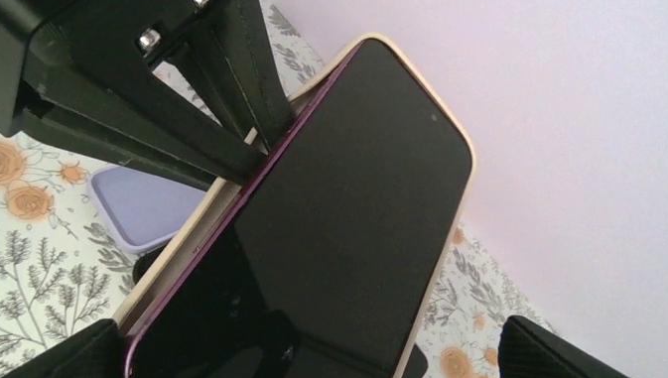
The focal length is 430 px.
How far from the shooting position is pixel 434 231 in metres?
0.156

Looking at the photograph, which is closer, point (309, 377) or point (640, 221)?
point (309, 377)

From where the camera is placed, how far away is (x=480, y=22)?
16.95 inches

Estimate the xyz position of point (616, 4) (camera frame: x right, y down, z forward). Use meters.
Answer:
(0.230, -0.150, 0.361)

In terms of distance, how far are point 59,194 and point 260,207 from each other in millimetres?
279

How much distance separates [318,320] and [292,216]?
2.9 centimetres

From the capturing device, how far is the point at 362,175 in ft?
0.457

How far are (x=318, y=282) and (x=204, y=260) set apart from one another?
1.33 inches

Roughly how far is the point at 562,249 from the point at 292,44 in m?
0.402

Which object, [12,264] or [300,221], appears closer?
[300,221]

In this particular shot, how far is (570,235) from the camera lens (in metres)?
0.470

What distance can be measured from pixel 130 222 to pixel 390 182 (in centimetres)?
26.0

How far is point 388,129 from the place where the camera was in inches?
6.03

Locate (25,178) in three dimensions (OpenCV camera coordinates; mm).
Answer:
(-234, -8, 307)

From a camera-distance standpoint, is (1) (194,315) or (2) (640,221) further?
(2) (640,221)

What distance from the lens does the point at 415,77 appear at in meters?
0.171

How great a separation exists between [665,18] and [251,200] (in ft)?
1.283

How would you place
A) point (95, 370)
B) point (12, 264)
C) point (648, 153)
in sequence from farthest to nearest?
point (648, 153) → point (12, 264) → point (95, 370)

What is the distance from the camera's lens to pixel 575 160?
433 mm

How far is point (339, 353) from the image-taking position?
118 mm

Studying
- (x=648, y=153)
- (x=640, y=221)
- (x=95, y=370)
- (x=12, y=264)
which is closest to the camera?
(x=95, y=370)

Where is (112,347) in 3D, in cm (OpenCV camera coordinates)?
(-4.7, 3.4, 8.7)

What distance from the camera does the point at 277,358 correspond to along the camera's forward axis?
0.345 feet
